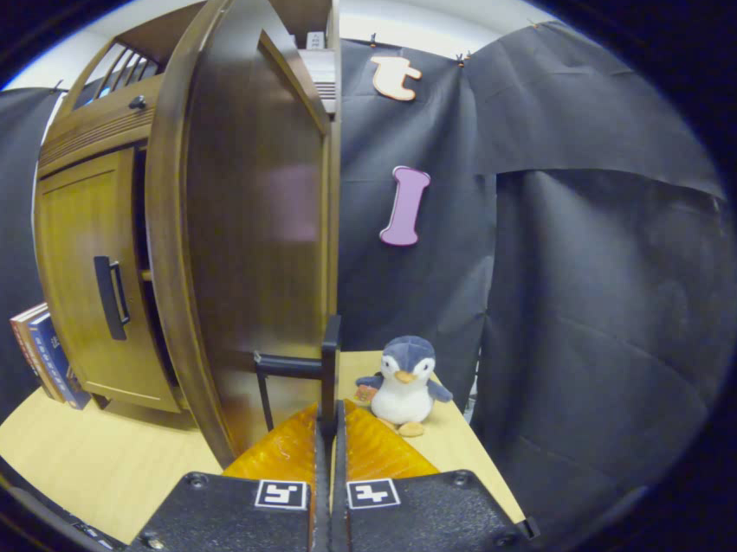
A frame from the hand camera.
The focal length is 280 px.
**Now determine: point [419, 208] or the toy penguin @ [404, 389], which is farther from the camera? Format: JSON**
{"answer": "point [419, 208]"}

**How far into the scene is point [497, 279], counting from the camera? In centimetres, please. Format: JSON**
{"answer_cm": 88.8}

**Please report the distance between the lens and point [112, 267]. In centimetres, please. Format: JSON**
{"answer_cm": 25.8}

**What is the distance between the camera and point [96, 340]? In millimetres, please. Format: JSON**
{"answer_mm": 293}

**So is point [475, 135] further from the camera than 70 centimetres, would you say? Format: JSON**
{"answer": true}

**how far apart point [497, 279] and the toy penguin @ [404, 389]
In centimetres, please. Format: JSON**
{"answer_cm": 60.9}

